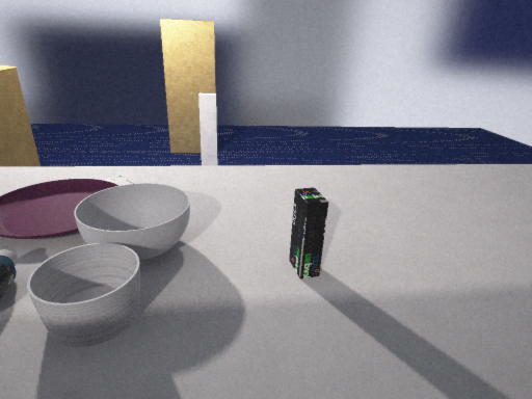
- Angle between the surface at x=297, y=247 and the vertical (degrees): 0 degrees
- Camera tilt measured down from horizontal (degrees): 25 degrees
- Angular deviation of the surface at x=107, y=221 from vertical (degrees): 35 degrees
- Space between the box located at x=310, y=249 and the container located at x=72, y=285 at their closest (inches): 8.3 inches
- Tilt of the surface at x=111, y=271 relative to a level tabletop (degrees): 82 degrees
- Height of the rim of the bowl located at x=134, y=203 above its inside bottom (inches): 2.7 inches
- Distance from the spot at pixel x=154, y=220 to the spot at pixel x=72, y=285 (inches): 7.4 inches
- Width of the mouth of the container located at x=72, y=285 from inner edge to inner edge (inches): 4.3 inches
